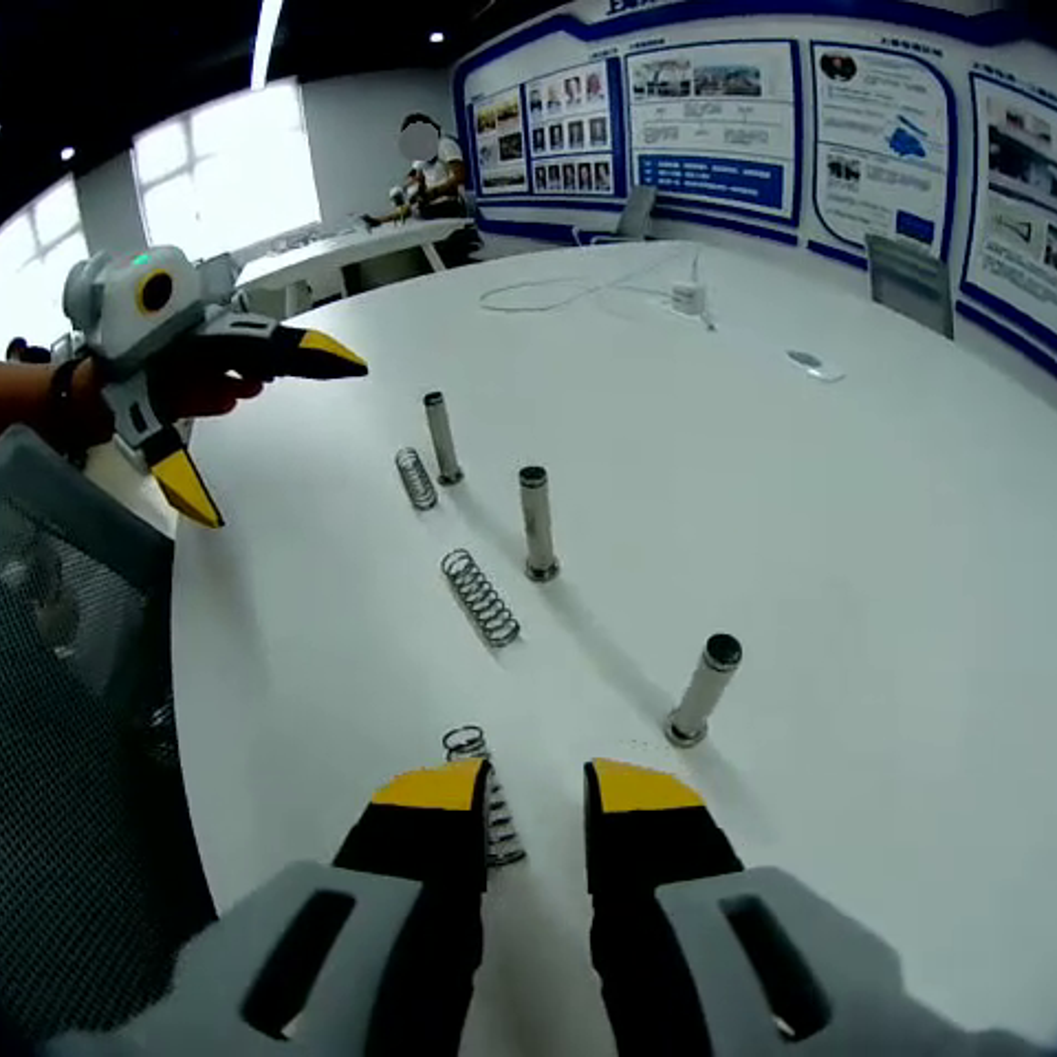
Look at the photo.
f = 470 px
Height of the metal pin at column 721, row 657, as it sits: 6 centimeters
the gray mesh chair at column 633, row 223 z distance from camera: 220 centimeters
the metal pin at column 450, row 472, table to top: 6 centimeters
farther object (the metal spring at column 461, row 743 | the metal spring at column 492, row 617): the metal spring at column 492, row 617
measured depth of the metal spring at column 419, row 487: 27 centimeters
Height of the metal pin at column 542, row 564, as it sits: 6 centimeters
